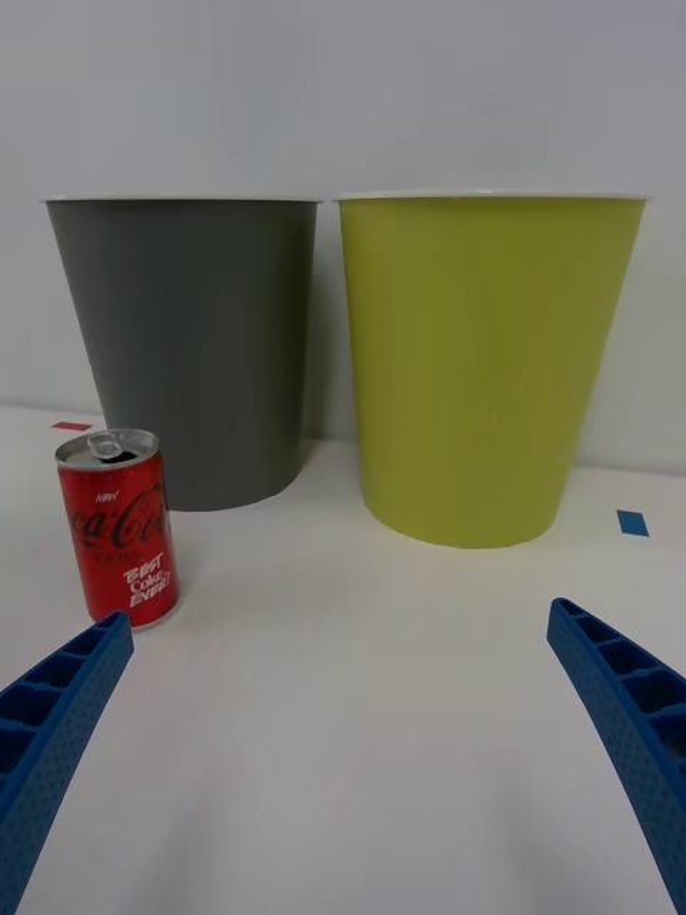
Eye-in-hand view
Measured from the camera, the yellow-green bin near [486, 358] is 332 millimeters away.
From the image, the width of the red can is estimated at 49 millimeters.
Seen from the camera, of the gray bin near [187, 343] and the red can the further one is the gray bin.
